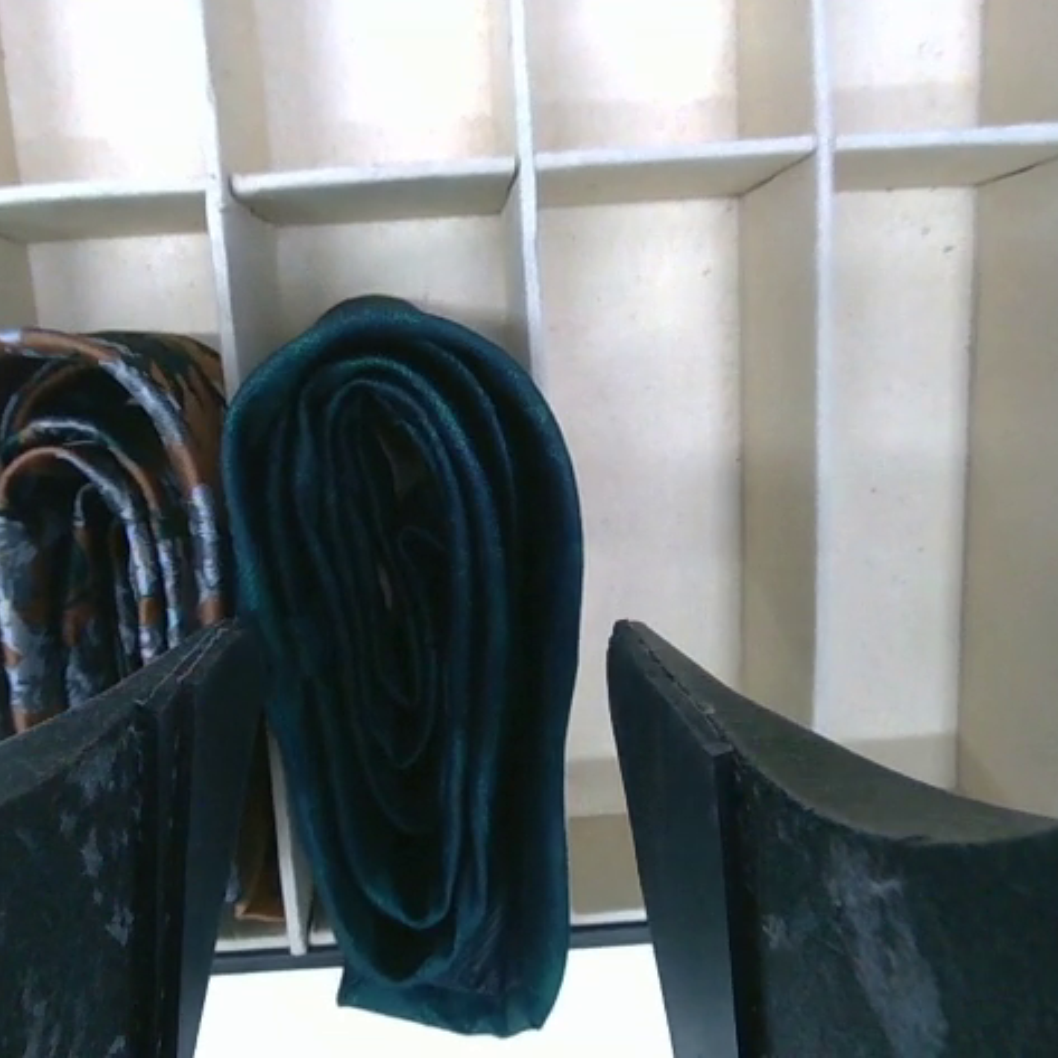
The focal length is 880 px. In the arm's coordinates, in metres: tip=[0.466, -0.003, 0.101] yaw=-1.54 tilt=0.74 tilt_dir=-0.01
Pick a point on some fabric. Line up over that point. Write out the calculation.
Fabric: pixel (399, 482)
Spot straight below the gripper: (431, 598)
Error right in the image ~ -0.006 m
Error up in the image ~ 0.024 m
Image right, in the arm's axes = (cos(yaw), sin(yaw)) = (cos(-1.54), sin(-1.54)) = (0.031, -1.000)
Image up, in the arm's axes = (-sin(yaw), cos(yaw)) = (1.000, 0.031)
Move = error right * image right + error up * image up = -0.006 * (0.031, -1.000) + 0.024 * (1.000, 0.031) = (0.024, 0.007) m
Target = tip + move = (0.466, -0.003) + (0.024, 0.007) = (0.490, 0.004) m
Distance to move = sqrt(0.024**2 + 0.007**2) = 0.025 m
Lined up already (within 0.02 m)? 0.025 >= 0.02, so no
